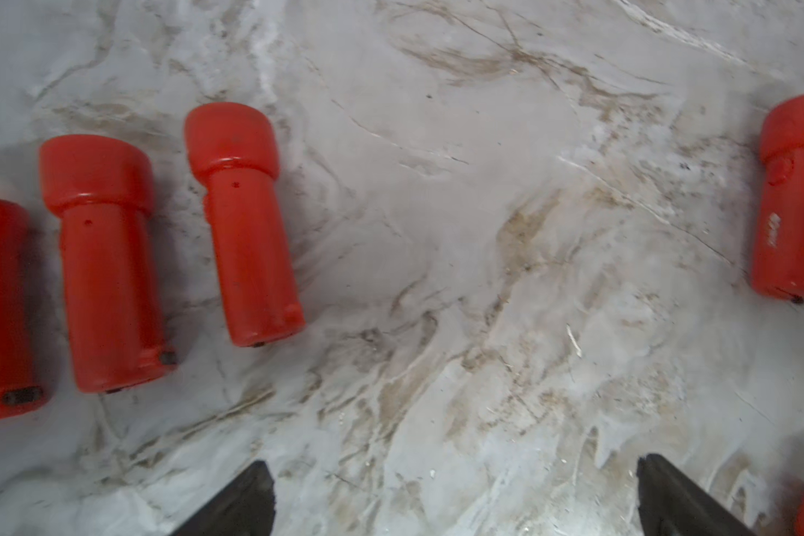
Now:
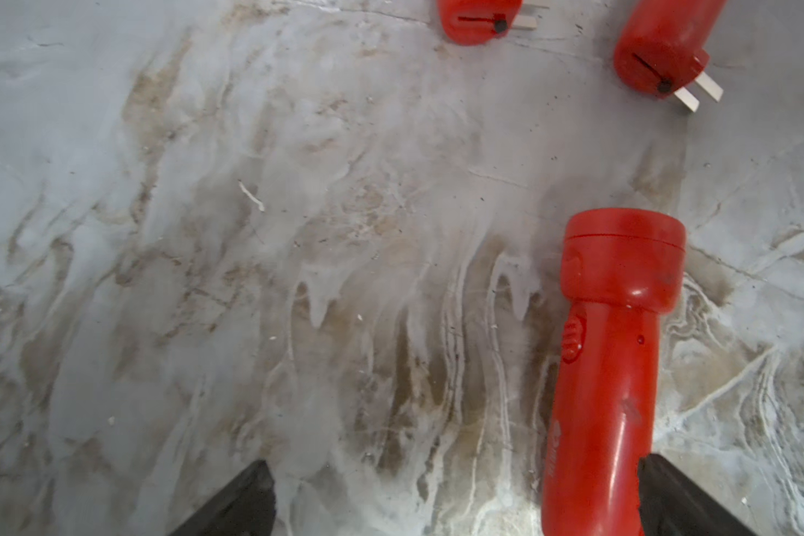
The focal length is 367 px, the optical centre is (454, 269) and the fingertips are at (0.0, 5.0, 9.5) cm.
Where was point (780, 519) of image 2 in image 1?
out of view
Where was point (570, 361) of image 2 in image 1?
out of view
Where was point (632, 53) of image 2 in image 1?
out of view
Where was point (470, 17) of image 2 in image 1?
[784, 291]
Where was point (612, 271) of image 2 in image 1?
out of view
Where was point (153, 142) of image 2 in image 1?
[514, 267]
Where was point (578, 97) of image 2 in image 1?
out of view
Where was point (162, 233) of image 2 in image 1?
[503, 341]
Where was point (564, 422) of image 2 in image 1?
out of view
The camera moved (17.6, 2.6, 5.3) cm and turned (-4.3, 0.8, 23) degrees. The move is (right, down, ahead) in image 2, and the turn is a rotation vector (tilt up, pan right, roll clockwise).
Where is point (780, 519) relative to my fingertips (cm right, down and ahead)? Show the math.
In image 1: out of view, so can't triangulate
Depth ≈ 15.9 cm
Right of the camera ≈ 14.2 cm
Down from the camera ≈ 10.2 cm
Offset = (right, down, depth) - fingertips = (14.2, 10.2, 15.9) - (0.0, 5.0, 9.5) = (14.2, 5.2, 6.4) cm
Between the fingers? no
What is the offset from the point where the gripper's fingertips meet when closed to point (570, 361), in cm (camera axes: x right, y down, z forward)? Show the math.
In image 1: out of view, so can't triangulate
Depth ≈ 14.2 cm
Right of the camera ≈ 4.5 cm
Down from the camera ≈ 3.3 cm
Offset = (right, down, depth) - fingertips = (4.5, 3.3, 14.2) - (0.0, 5.0, 9.5) = (4.5, -1.7, 4.7) cm
Between the fingers? no
